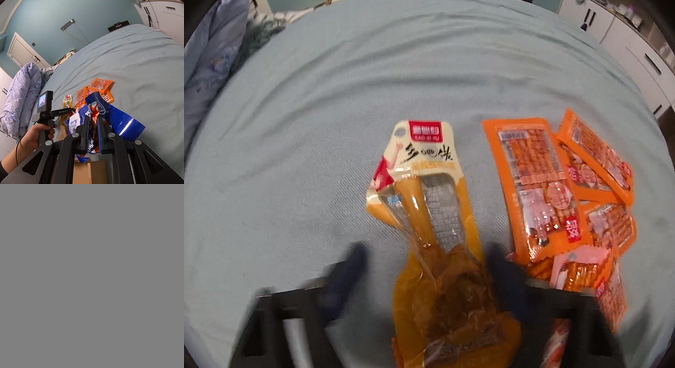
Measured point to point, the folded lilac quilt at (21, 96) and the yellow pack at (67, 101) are 61.9cm apart.
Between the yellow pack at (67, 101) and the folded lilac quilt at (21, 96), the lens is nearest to the yellow pack.
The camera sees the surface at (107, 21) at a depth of 131.2cm.
